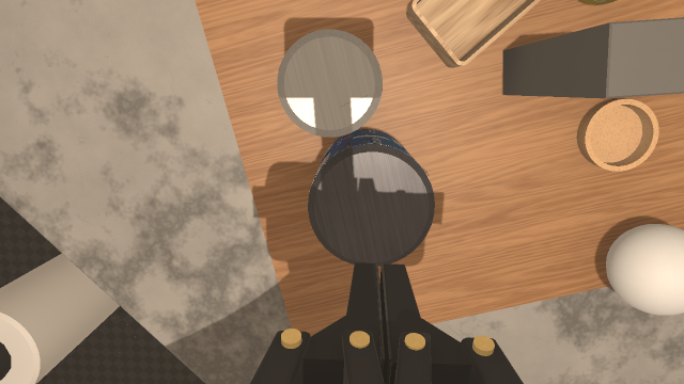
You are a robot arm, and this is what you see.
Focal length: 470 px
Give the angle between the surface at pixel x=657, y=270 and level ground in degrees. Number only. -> 37
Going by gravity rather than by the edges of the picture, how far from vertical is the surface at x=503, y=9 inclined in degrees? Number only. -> 90
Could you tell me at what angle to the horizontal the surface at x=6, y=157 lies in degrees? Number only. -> 0
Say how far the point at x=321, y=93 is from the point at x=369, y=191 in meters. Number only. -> 0.065
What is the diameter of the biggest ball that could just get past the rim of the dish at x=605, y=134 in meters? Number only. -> 0.046
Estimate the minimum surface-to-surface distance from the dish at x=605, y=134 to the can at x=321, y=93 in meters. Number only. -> 0.163
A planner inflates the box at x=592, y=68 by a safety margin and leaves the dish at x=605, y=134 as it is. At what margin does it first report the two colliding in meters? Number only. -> 0.008
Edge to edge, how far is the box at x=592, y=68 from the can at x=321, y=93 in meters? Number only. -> 0.100
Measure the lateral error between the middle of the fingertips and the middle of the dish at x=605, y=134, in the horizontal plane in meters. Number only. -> 0.196
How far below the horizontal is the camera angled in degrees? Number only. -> 78
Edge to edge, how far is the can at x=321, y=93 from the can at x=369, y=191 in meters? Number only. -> 0.010
